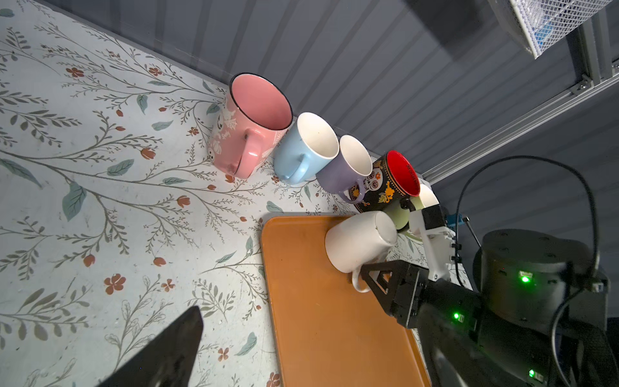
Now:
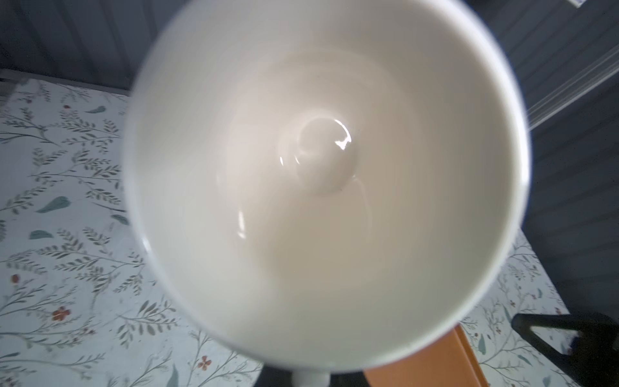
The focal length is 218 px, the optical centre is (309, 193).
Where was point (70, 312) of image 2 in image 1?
out of view
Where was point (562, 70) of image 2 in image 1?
[498, 118]
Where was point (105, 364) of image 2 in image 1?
out of view
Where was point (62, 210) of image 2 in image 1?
out of view
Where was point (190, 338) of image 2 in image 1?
[106, 345]
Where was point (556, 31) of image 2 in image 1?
[501, 83]
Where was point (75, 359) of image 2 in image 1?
out of view
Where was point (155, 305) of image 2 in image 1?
[54, 296]
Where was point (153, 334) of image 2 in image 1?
[43, 339]
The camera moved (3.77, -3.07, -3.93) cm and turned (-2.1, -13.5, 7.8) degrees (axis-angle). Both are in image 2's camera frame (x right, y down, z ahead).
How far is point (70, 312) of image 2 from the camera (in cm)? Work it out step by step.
Match in image 1: out of view, so can't triangulate
Depth by eye ≈ 24.8 cm
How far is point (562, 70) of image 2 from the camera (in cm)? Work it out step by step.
Match in image 1: (498, 118)
Lens distortion: small, but non-square pixels can throw off triangulation
Depth by eye ≈ 51.8 cm
